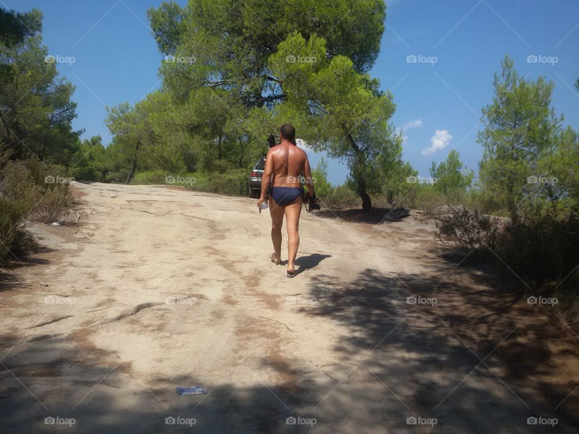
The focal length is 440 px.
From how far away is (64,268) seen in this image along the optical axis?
580 cm

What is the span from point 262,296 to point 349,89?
29.2ft

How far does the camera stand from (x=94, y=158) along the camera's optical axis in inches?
2197

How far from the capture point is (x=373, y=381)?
311cm

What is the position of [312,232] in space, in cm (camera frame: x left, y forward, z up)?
(-51, 970, -34)

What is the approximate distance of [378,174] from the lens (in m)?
13.9

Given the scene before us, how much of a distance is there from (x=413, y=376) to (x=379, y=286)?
266cm

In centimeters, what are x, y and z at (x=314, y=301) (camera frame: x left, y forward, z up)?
(-29, 503, -97)

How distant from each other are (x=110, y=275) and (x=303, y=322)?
2.78 metres

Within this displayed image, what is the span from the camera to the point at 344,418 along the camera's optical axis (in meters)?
2.62

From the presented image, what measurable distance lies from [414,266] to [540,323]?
2992 millimetres

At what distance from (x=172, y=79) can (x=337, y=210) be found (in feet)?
28.9

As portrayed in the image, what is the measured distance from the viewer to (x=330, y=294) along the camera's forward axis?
536cm

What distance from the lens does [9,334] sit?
11.9 feet

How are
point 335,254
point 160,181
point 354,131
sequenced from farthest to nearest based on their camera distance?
point 160,181 > point 354,131 > point 335,254

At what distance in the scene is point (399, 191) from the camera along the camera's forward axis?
15.4 meters

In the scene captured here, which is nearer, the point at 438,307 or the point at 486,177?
the point at 438,307

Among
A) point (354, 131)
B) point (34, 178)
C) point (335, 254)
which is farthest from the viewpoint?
point (354, 131)

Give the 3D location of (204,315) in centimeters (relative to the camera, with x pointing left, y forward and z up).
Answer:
(84, 435, -98)

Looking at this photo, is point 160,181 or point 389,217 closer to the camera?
point 389,217

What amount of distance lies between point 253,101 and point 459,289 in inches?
503

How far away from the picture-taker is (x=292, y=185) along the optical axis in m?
6.28

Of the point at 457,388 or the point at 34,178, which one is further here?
the point at 34,178
